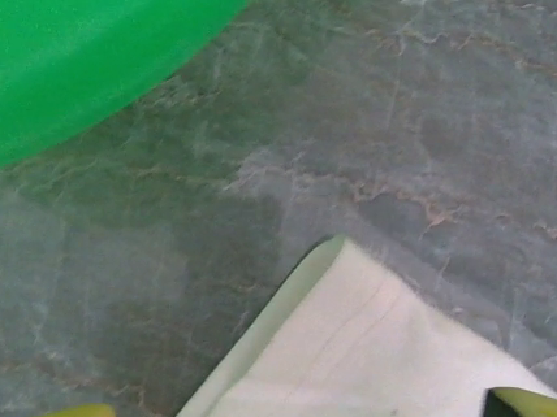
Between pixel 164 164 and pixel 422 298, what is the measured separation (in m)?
0.083

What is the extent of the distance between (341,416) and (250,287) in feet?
0.150

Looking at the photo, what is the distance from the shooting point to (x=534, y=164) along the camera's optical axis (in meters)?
0.154

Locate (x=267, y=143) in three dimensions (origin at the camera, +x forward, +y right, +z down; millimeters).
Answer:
(146, -3, -18)

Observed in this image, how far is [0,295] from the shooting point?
0.137m

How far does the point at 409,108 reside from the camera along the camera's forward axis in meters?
0.151

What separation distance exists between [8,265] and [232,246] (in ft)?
0.197

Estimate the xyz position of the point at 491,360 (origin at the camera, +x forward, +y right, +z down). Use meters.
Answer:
(0.149, 0.064, 0.046)

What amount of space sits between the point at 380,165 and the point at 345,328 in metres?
0.048

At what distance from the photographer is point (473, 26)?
0.505 ft

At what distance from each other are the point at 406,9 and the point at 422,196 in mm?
56

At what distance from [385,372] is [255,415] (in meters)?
0.039

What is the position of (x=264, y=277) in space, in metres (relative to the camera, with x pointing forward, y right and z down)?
(0.144, -0.004, 0.020)

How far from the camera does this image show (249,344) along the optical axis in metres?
0.143

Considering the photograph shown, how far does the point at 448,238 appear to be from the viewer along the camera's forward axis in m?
0.150

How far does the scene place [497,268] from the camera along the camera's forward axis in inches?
5.95

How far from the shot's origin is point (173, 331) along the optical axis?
0.463ft

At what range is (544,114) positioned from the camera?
15.5cm
